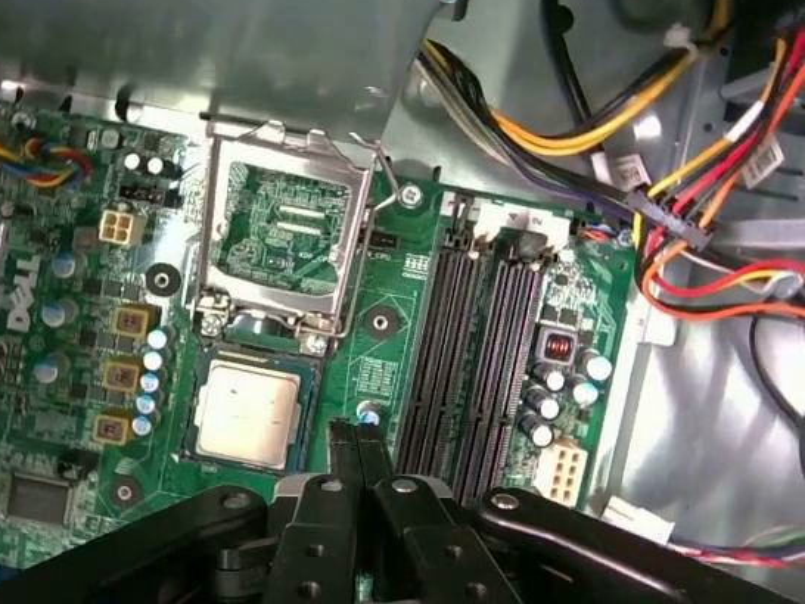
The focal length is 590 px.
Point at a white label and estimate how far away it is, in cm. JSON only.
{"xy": [767, 158], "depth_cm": 16.6}
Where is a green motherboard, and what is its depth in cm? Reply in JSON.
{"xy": [478, 345], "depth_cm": 19.5}
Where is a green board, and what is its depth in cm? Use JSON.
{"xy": [27, 420], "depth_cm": 20.1}
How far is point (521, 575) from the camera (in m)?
0.100
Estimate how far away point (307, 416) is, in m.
0.196
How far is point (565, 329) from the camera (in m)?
0.193
